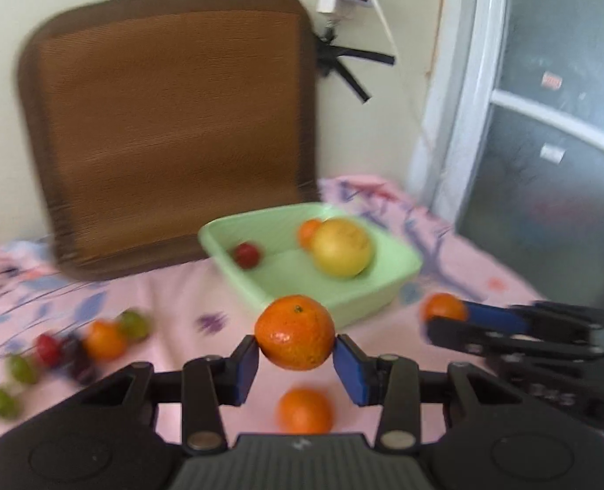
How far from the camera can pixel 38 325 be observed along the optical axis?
0.23m

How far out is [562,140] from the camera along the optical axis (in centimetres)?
36.8

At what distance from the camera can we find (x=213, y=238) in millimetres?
326

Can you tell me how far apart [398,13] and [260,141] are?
1.124ft

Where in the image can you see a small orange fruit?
(308,231)

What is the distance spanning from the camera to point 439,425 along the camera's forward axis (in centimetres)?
19.7

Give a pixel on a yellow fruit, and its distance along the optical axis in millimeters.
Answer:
(341, 248), 319 millimeters

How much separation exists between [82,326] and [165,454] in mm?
262

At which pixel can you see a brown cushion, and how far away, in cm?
(170, 131), 36.1 cm

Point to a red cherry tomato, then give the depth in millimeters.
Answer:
(247, 254), 338 millimeters

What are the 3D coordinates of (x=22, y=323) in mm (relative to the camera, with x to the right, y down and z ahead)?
(-276, 71, 227)

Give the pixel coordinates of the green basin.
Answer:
(381, 305)

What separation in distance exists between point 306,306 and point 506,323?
0.14 metres

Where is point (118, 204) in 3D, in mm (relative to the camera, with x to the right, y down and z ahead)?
(-232, -54, 366)

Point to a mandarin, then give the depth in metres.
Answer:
[295,331], 0.136 metres

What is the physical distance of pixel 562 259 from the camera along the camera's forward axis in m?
0.41

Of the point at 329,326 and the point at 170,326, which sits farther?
the point at 170,326

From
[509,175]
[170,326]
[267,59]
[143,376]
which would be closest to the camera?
[143,376]

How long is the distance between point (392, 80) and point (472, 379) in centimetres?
55.1

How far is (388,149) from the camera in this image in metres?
0.58

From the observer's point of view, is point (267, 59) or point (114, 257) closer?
point (114, 257)

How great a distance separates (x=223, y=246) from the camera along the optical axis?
33.9 cm

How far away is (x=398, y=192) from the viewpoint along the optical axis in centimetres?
56.2
